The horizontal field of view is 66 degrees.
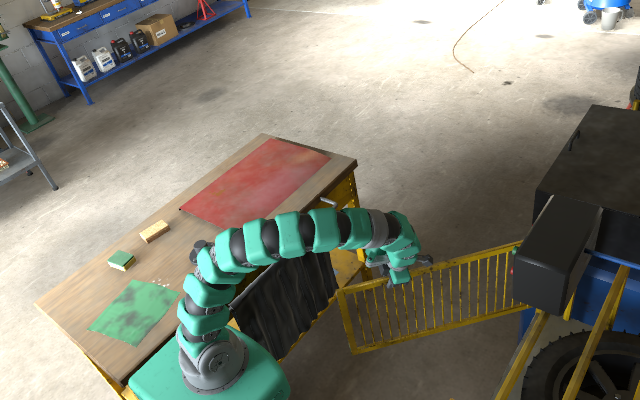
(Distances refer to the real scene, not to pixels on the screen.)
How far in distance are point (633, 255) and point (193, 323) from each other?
139.1 centimetres

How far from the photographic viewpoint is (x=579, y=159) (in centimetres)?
175.5

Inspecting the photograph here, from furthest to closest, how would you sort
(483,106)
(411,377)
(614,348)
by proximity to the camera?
1. (483,106)
2. (411,377)
3. (614,348)

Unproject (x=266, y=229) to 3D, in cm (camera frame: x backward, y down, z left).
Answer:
(-106.7, 6.4, 11.6)

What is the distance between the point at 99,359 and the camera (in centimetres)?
159.9

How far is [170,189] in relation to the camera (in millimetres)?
3887

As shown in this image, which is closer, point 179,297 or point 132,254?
point 179,297

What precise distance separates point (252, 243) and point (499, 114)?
3261 millimetres

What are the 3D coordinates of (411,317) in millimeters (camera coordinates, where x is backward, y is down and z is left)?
(-2519, 604, -471)

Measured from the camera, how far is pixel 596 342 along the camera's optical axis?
3.823 feet

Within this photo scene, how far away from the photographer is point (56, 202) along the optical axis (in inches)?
159.86

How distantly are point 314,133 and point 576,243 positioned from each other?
10.168ft

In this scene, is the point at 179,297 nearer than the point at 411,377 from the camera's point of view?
Yes

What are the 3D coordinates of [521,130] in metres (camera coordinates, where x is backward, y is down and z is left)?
(-3.610, -0.512, -1.485)

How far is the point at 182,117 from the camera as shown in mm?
4865

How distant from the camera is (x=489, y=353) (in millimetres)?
2282

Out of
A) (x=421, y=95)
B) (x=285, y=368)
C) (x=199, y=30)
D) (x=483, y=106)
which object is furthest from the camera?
(x=199, y=30)

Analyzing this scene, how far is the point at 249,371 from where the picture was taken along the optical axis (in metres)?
1.286

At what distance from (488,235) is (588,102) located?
166.7cm

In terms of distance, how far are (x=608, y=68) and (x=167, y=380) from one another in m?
4.225

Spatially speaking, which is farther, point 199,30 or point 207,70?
point 199,30

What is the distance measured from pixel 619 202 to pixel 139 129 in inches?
170.44

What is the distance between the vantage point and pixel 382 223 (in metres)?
1.119
